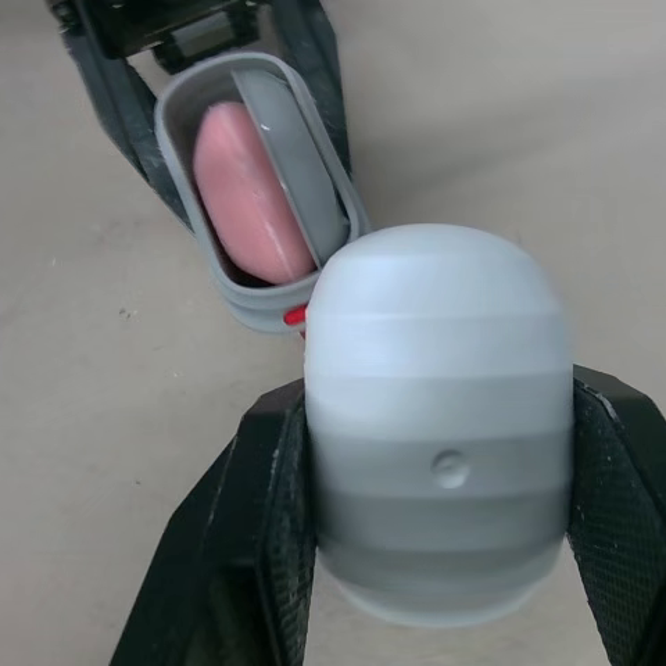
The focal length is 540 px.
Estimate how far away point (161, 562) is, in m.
0.061
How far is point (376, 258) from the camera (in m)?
0.082
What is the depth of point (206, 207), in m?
0.134
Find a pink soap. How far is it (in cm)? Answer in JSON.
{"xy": [239, 186], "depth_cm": 12.6}
